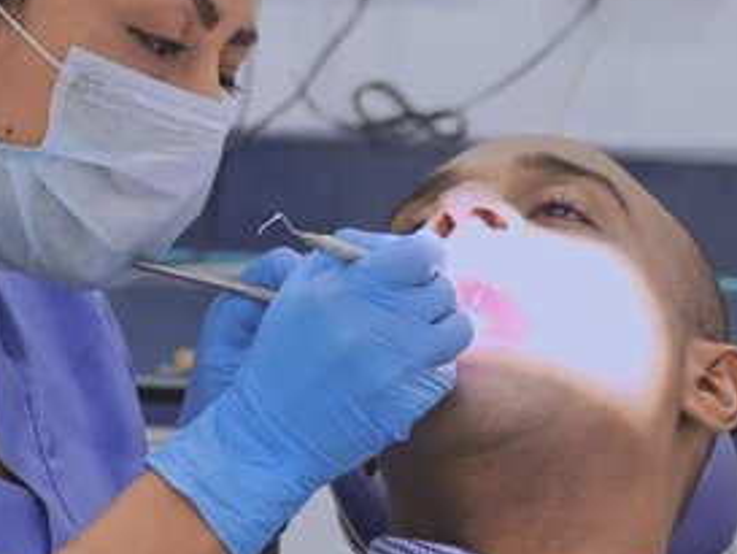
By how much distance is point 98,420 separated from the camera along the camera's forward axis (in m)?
1.69

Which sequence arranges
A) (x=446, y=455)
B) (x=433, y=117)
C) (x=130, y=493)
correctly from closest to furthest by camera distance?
(x=130, y=493), (x=446, y=455), (x=433, y=117)

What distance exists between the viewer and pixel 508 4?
9.12 feet

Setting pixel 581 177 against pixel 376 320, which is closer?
pixel 376 320

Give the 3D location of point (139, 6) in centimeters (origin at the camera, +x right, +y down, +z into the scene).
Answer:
(-14, -16, 140)

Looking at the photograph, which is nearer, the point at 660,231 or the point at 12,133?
the point at 12,133

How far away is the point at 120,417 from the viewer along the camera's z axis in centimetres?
171

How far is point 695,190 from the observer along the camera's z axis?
274 cm

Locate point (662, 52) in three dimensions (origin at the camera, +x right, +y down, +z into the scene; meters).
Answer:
(0.35, -0.26, 2.79)

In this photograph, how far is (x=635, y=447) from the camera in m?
1.62

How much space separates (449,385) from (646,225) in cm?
26

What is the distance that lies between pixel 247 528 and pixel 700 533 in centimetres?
56

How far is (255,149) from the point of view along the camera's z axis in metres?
2.75

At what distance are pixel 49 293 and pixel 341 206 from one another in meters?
1.06

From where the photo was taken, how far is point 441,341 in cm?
144

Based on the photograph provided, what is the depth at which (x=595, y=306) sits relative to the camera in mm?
1634

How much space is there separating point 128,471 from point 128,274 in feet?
0.65

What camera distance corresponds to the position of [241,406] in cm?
141

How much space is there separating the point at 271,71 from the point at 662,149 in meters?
0.47

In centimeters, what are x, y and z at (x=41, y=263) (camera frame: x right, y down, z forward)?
(-21, -1, 148)

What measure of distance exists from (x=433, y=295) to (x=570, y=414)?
0.20 m

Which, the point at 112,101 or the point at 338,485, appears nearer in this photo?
the point at 112,101

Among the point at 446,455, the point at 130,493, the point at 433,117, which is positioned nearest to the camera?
the point at 130,493
